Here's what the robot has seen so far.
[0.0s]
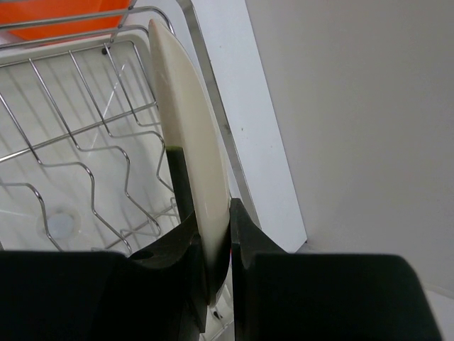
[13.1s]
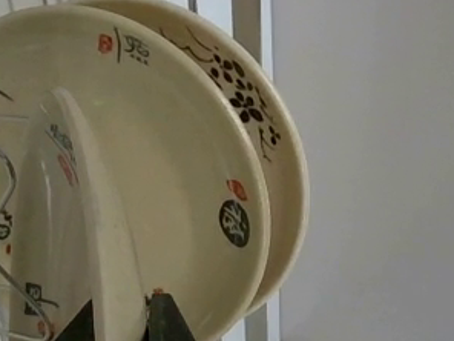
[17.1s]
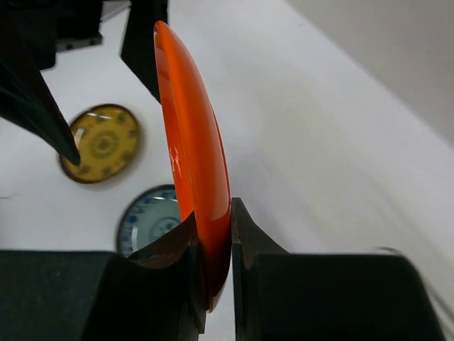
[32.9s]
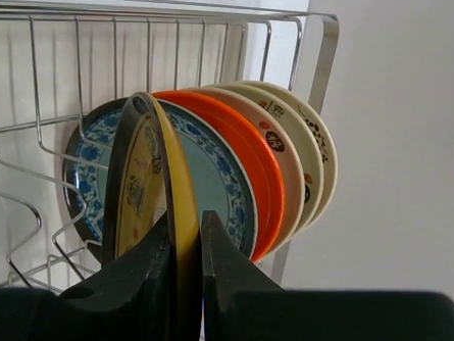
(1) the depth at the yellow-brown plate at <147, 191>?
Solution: 17.3 cm
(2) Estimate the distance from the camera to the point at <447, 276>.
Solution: 55.3 cm
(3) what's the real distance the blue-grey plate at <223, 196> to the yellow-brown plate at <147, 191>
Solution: 9.2 cm
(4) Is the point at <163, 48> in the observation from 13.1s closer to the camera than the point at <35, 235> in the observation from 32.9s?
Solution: yes
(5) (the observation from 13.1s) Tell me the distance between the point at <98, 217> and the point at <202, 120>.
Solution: 9.0 cm
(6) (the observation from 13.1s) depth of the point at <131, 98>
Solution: 21.7 cm
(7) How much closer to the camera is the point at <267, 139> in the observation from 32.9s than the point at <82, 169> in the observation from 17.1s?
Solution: 16.8 cm
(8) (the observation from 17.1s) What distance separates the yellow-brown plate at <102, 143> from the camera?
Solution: 48.4 cm
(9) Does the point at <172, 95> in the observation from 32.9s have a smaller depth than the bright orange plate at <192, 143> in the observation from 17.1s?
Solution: no
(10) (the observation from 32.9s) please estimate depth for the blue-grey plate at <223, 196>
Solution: 25.9 cm
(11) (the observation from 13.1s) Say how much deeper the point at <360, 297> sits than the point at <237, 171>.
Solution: 33.4 cm
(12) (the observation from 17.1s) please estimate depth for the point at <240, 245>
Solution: 8.4 cm
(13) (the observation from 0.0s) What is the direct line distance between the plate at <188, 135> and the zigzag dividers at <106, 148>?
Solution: 21.3 cm
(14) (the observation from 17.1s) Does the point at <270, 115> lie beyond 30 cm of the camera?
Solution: yes
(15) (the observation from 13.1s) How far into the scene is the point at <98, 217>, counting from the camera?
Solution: 12.5 cm
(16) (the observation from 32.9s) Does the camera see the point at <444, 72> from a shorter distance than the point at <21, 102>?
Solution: no
